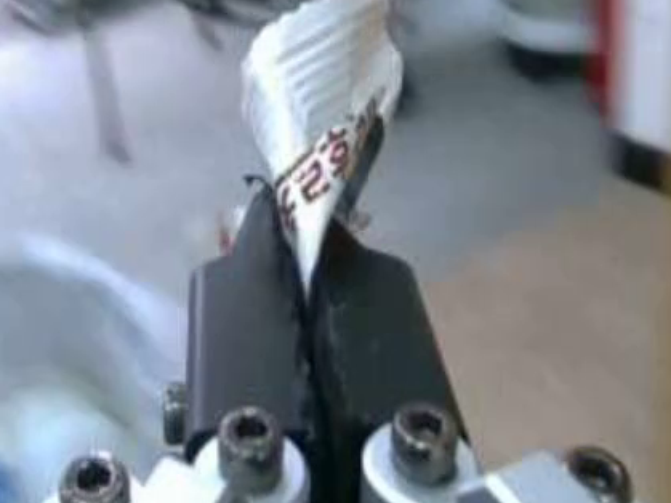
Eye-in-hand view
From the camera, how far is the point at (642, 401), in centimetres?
I'd say 80cm.
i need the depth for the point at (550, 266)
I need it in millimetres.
The point at (550, 266) sits about 1008mm away.
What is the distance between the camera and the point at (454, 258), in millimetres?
Maybe 1053mm.
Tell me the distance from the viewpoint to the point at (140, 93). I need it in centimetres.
It's roughly 181cm from the lens.
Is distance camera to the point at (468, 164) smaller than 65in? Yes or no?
Yes
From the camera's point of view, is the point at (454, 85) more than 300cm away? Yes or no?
No
